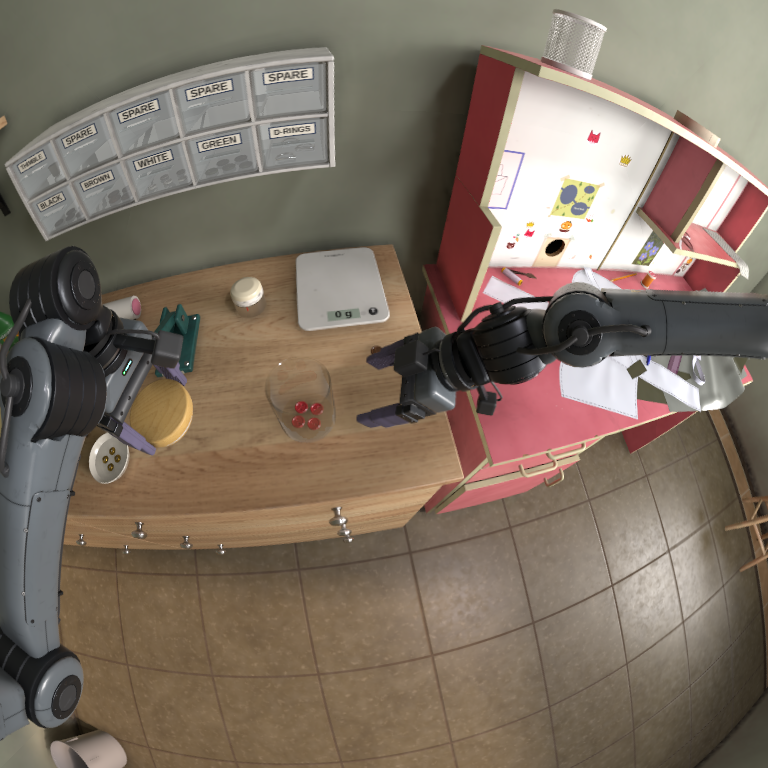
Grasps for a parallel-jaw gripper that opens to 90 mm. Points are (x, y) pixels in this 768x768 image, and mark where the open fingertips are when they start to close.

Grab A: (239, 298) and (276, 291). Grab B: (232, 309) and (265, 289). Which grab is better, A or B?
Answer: B

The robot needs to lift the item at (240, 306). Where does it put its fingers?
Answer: [[229, 305], [268, 290]]

